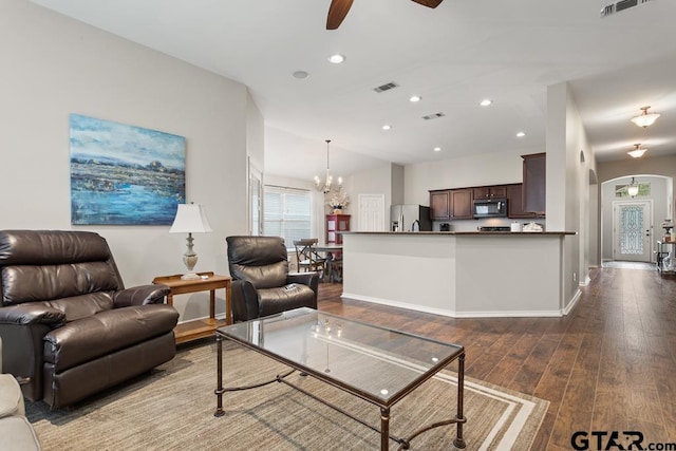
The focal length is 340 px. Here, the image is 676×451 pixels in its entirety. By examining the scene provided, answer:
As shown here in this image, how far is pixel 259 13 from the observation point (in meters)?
2.76

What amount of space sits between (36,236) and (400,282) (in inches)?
150

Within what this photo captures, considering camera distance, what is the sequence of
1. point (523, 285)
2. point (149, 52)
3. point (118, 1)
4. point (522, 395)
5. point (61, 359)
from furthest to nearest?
point (523, 285), point (149, 52), point (118, 1), point (522, 395), point (61, 359)

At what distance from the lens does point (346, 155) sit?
8.16 m

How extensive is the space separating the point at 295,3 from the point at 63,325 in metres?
2.71

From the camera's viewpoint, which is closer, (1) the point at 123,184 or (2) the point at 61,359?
(2) the point at 61,359

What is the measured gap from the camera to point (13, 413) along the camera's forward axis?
3.76 ft

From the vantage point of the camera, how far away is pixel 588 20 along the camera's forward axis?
2.85 m

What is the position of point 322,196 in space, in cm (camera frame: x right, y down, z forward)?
(-45, -83, 984)

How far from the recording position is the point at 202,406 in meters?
2.02

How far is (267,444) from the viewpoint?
167 cm

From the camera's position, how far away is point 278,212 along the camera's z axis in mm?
8953

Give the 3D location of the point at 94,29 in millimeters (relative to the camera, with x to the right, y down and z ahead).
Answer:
(-2119, -1710, 2934)

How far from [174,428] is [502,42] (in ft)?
13.0

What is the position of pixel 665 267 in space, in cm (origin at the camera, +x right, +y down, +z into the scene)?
(762, 98, 783)

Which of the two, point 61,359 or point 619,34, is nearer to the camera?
point 61,359

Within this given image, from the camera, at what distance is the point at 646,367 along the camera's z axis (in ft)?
8.38

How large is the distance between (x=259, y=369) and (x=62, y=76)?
285 centimetres

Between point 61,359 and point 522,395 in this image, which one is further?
point 522,395

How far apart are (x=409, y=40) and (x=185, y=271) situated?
10.6ft

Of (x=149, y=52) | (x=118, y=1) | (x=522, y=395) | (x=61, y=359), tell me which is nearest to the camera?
(x=61, y=359)

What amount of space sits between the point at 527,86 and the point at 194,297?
465 centimetres

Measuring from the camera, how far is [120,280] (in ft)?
9.12
